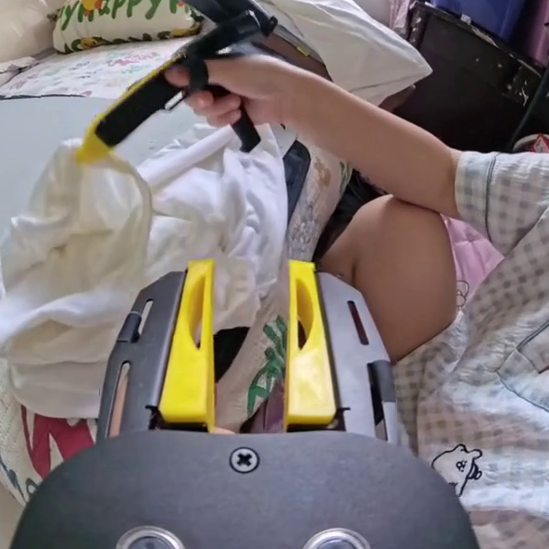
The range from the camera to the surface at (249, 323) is 268mm.
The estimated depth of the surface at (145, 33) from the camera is 987mm.
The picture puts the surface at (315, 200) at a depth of 448mm.
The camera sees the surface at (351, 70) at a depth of 456mm.
